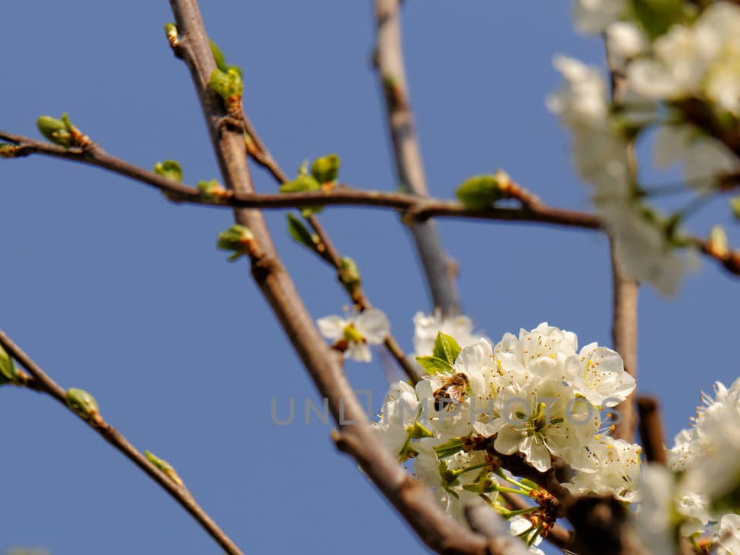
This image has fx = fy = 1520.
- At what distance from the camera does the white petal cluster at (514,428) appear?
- 0.49 metres
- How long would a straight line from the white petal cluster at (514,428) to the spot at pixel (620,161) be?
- 0.17 metres
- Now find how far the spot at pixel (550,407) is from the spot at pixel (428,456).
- 0.04 metres
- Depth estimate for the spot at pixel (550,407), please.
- 0.50 metres
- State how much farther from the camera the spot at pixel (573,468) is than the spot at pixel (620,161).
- 0.17 metres
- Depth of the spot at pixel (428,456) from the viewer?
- 0.49 metres
